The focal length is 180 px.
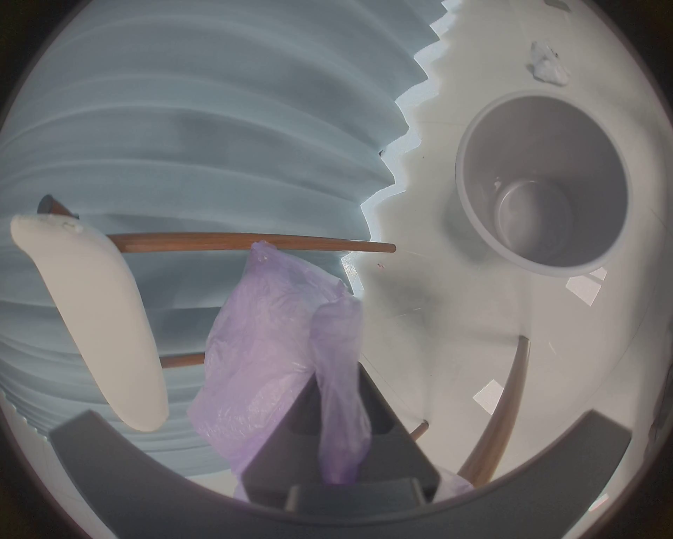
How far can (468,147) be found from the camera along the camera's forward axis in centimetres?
17.5

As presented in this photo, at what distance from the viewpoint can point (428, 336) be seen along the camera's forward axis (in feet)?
1.48

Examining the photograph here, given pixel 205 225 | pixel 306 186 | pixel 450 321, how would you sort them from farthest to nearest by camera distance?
pixel 306 186
pixel 450 321
pixel 205 225

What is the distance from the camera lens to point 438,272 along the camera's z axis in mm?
437

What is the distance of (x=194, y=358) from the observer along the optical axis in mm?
335

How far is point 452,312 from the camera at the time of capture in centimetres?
40.3

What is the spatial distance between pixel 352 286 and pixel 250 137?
0.55 metres

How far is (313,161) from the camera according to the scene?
38.6cm

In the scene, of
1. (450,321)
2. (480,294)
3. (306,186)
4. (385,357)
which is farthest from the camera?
(385,357)

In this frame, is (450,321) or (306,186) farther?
(306,186)

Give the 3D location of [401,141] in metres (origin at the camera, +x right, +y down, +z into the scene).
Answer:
(0.215, -0.424, 0.502)

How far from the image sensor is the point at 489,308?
33.2 cm

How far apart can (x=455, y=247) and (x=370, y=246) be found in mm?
219

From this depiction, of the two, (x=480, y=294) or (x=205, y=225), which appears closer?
(x=205, y=225)

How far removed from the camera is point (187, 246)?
221mm

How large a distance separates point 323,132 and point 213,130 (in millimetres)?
242

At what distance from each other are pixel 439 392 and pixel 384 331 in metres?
0.25

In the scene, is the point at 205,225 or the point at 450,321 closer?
the point at 205,225

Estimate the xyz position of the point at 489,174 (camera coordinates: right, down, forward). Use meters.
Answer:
(0.259, -0.161, 0.226)

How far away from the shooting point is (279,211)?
410 mm

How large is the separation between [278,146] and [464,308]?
0.56 m

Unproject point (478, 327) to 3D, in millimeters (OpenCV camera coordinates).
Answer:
(337, 134, 349)

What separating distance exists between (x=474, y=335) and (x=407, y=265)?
259 mm
